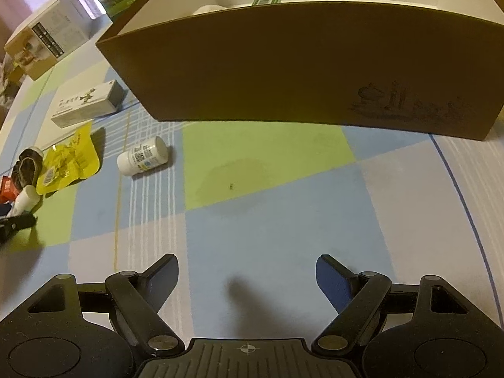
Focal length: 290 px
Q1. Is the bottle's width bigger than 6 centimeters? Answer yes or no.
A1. No.

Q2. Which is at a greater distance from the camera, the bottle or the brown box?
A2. Probably the bottle.

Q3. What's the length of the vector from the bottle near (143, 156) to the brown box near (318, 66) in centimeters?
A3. I get 17.3 centimeters.

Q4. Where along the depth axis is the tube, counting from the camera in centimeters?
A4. The tube sits about 29.6 centimeters away.

